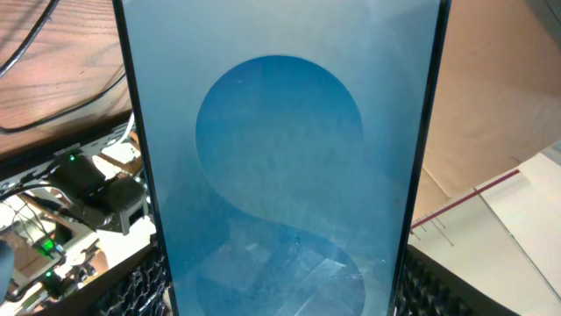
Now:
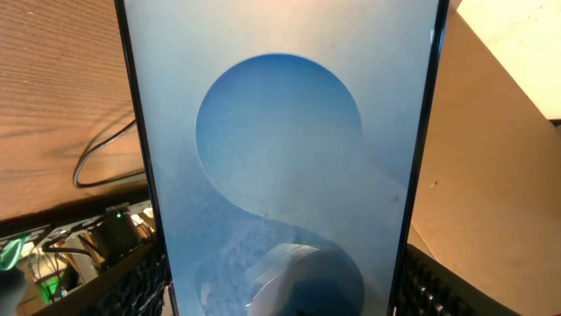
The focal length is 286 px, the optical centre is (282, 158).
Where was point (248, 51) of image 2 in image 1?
moved
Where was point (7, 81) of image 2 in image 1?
out of view
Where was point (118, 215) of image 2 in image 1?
[72, 158]
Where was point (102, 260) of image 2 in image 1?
[70, 204]
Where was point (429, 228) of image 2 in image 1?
hidden
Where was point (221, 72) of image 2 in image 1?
moved
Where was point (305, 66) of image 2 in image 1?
moved
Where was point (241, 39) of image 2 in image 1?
moved
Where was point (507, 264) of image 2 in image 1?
[467, 137]
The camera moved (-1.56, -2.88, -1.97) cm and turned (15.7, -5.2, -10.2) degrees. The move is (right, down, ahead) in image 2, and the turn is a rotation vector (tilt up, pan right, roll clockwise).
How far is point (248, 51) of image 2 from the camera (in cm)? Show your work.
In image 1: it moved, so can't triangulate
Depth ≈ 6.8 cm
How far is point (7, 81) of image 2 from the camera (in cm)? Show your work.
In image 1: out of view, so can't triangulate
Depth ≈ 18.5 cm
